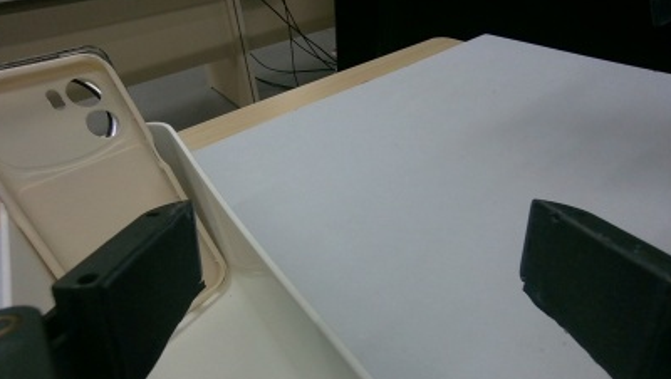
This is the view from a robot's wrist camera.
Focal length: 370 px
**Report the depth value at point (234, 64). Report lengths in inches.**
around 67.9 inches

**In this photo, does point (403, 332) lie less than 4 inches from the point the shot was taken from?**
no

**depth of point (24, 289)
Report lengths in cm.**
around 15.9 centimeters

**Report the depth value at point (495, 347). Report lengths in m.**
around 0.212 meters

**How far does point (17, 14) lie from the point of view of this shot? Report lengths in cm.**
around 115.4 centimeters

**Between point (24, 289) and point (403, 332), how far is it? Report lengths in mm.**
around 195 millimeters

